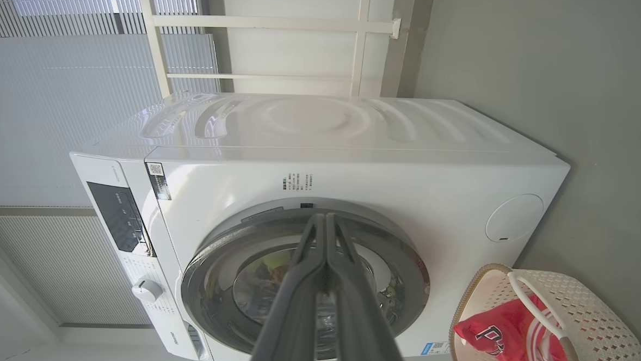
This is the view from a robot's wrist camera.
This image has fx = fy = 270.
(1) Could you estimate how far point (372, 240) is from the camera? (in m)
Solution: 0.412 m.
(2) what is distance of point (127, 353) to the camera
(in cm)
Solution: 152.9 cm.
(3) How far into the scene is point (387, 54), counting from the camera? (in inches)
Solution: 39.9 in.
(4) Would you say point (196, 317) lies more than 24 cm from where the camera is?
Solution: Yes.
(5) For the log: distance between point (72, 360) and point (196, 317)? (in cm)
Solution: 177.7 cm.
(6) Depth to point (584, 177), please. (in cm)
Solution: 39.9 cm.
